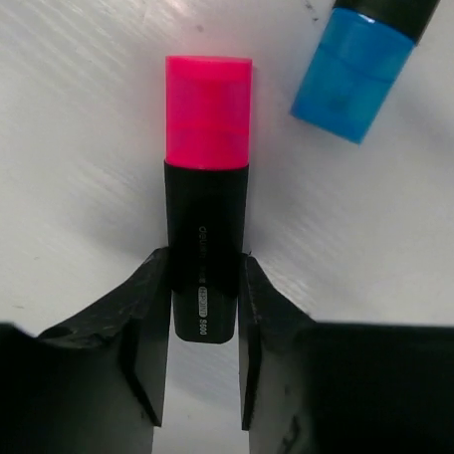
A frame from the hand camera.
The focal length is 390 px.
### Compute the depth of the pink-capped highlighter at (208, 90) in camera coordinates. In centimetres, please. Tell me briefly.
From the viewpoint of this photo, the pink-capped highlighter at (208, 90) is 10.9 cm away.

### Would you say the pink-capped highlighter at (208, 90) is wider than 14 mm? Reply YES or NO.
YES.

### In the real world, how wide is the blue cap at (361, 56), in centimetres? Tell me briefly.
A gripper closing on the blue cap at (361, 56) needs an opening of about 2.5 cm.

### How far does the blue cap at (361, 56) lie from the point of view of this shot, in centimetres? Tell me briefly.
Seen from the camera, the blue cap at (361, 56) lies at a depth of 11.0 cm.

